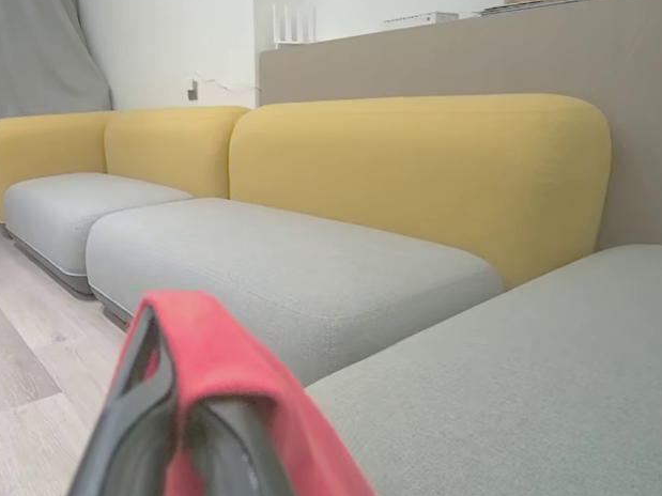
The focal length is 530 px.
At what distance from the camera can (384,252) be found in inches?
47.29

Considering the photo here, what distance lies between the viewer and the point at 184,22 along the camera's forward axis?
2649mm

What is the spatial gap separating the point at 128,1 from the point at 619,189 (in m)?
2.84

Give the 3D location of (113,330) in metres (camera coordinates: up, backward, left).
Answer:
(-0.273, -1.603, 0.700)

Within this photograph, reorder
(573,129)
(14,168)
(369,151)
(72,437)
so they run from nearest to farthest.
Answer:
(72,437) → (573,129) → (369,151) → (14,168)

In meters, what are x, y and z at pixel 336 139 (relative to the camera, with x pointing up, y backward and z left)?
(0.324, -1.609, -0.010)

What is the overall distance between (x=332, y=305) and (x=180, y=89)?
2.22m

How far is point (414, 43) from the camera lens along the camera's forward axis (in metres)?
1.69

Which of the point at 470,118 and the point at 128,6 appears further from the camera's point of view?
the point at 128,6

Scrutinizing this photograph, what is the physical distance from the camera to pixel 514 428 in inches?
23.74

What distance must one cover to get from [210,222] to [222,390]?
55.63 inches

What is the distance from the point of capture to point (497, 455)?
56.0cm

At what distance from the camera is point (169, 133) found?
89.84 inches

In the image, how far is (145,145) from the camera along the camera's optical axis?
8.143 feet

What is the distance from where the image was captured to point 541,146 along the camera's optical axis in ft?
4.02

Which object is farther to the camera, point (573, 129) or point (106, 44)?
point (106, 44)

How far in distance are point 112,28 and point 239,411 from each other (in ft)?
12.25

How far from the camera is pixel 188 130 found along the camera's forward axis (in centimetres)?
217.3

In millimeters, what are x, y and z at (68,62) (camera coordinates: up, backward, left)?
(1300, -3300, 1778)

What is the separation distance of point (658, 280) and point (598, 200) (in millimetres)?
319

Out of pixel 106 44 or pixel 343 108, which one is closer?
pixel 343 108

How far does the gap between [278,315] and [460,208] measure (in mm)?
589

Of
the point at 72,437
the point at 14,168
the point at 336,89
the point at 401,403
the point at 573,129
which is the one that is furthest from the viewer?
the point at 14,168
